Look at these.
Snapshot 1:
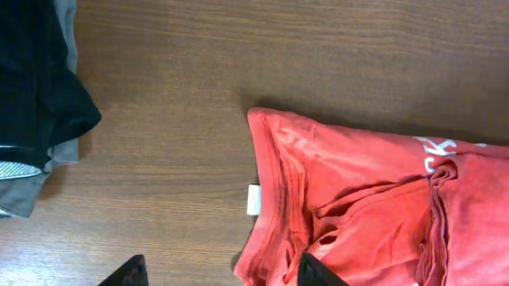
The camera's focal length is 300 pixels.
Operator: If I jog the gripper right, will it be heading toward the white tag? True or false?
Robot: True
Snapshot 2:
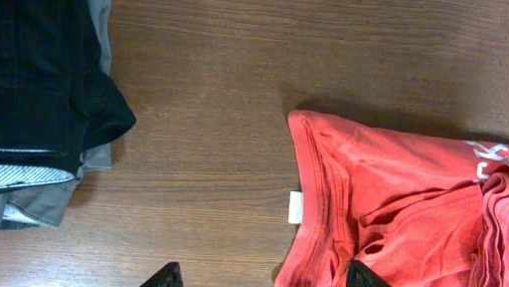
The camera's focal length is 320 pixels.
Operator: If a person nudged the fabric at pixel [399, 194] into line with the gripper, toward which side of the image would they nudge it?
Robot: left
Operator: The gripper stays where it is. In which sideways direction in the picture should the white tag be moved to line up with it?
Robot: left
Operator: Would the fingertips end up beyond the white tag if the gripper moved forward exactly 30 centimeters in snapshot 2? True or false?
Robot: True
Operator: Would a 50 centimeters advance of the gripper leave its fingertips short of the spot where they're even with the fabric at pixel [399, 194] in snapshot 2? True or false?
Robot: False
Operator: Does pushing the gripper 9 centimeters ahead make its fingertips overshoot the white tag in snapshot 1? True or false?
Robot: False
